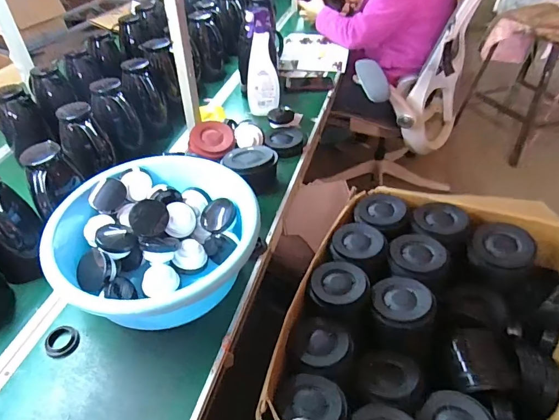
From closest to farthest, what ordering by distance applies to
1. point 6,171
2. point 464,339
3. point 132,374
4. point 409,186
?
1. point 132,374
2. point 464,339
3. point 6,171
4. point 409,186

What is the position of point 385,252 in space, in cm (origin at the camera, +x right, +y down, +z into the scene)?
(22.3, 9.2, 87.4)

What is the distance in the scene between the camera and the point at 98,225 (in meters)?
0.71

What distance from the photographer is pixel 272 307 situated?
1.08 m

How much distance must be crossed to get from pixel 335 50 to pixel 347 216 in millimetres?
787

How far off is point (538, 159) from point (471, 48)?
67.5 centimetres

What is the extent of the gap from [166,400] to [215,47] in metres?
1.12

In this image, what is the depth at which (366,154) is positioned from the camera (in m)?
2.37

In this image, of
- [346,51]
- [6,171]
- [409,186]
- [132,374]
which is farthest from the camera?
[409,186]

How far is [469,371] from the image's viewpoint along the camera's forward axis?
0.80 meters

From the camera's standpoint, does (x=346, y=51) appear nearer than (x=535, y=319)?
No

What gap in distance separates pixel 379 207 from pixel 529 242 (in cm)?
30.2

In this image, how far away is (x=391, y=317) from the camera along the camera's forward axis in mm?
776

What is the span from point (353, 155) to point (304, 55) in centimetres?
98.2

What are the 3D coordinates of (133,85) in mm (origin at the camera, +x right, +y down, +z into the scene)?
(-396, -335, 1007)

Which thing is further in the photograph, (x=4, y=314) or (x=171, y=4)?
(x=171, y=4)

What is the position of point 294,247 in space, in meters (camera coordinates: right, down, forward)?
(0.035, 0.106, 1.090)

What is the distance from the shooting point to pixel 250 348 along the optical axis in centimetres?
102.9

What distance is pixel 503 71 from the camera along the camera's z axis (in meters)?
2.31

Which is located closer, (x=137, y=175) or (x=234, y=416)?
(x=137, y=175)

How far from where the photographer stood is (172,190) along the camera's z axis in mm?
794

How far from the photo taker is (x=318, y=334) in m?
0.77

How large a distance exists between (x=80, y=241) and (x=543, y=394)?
91.3 centimetres
